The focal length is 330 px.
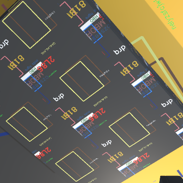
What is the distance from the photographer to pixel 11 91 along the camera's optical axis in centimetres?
25.7

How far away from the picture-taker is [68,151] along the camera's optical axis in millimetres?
289

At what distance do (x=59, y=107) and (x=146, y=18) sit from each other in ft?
0.320

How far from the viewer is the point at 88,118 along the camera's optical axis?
0.273 meters

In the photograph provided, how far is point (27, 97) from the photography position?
261mm

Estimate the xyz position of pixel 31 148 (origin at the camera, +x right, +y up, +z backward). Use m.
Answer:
(-0.052, -0.049, -0.285)

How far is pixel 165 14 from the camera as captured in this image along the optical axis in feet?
0.867

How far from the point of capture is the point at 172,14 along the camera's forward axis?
26.5cm

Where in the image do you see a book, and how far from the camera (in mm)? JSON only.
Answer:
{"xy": [72, 88], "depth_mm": 259}

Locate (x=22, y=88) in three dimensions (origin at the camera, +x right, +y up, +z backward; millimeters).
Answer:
(-54, 2, -256)

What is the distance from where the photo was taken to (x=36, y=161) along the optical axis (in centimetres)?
33.1

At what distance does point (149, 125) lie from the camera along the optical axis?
0.917 feet
